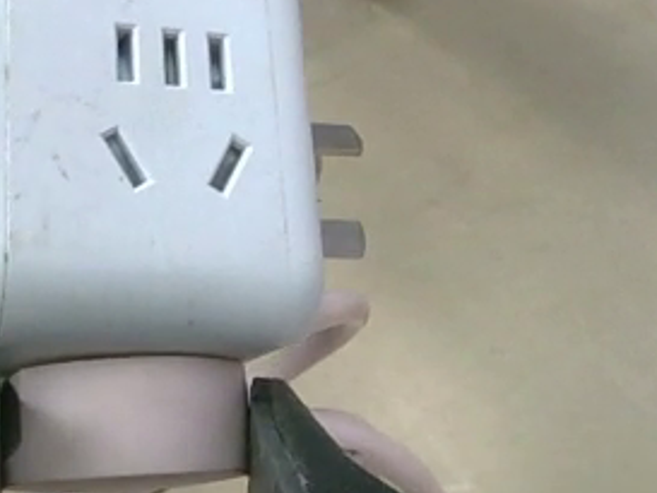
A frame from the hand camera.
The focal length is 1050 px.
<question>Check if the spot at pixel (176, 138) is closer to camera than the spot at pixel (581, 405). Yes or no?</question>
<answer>Yes</answer>
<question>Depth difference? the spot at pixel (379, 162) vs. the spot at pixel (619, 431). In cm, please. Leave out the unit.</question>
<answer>8.9</answer>
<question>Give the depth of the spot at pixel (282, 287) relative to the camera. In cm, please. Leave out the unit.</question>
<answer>13.3</answer>
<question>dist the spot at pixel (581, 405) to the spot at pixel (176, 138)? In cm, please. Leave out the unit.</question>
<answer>24.5</answer>
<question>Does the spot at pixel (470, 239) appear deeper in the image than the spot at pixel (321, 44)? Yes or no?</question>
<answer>No</answer>
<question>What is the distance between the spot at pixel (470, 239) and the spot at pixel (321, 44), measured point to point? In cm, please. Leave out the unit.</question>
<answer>13.4</answer>
